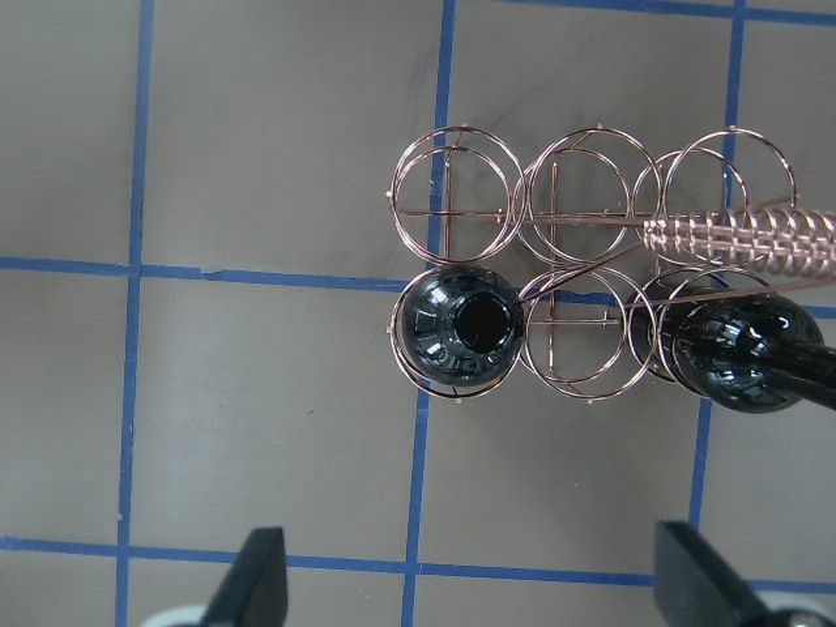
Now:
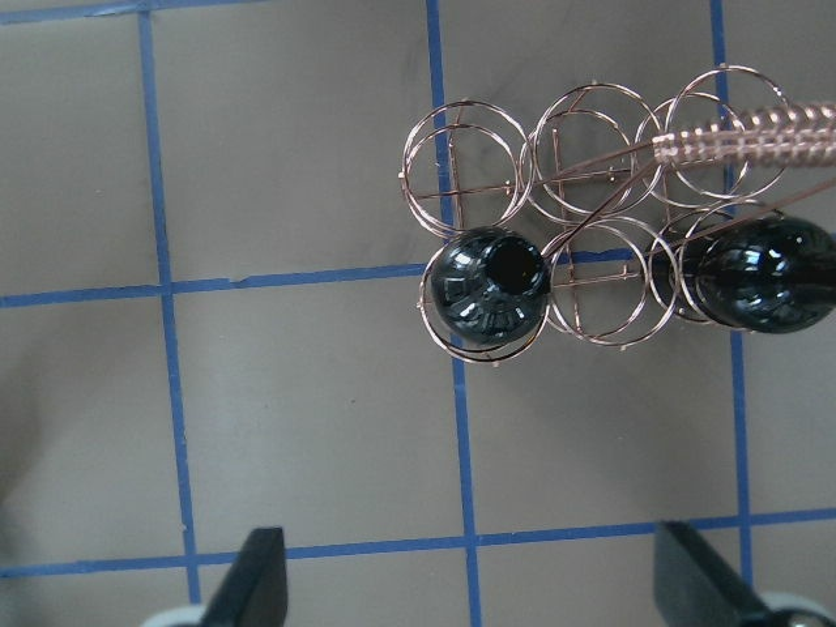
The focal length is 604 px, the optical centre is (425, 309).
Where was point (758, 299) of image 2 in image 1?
[731, 375]
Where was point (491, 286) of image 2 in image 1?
[457, 340]
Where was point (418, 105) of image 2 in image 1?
[419, 119]
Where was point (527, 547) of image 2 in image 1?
[467, 582]
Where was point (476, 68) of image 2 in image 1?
[483, 90]
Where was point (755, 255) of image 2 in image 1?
[735, 330]
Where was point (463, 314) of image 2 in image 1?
[429, 351]
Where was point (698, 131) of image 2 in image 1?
[691, 222]
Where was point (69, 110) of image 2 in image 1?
[58, 71]
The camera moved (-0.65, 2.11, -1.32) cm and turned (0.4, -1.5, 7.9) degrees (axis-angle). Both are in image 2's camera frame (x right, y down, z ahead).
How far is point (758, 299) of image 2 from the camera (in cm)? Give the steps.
Match in image 1: (731, 375)
Lens distortion: small
With the camera's turn undone = (731, 375) rotated by (-0.4, 1.5, -7.9) degrees = (758, 336)
Parallax in y = 336 - 299 = 37 px
Pixels from centre = 336 - 309 = 27 px
Depth = (focal length × move down - pixels from centre × move ahead) / parallax = (604 × 2.11 - 27 × (-1.32)) / 37 = (1274.44 - (-35.64)) / 37 = 1310.08 / 37 = 35.4 cm
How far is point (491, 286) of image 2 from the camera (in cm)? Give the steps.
Match in image 1: (457, 340)
Lens distortion: small
With the camera's turn undone = (457, 340) rotated by (-0.4, 1.5, -7.9) degrees = (477, 338)
Parallax in y = 338 - 286 = 52 px
Pixels from centre = 338 - 309 = 29 px
Depth = (focal length × move down - pixels from centre × move ahead) / parallax = (604 × 2.11 - 29 × (-1.32)) / 52 = (1274.44 - (-38.28)) / 52 = 1312.72 / 52 = 25.2 cm
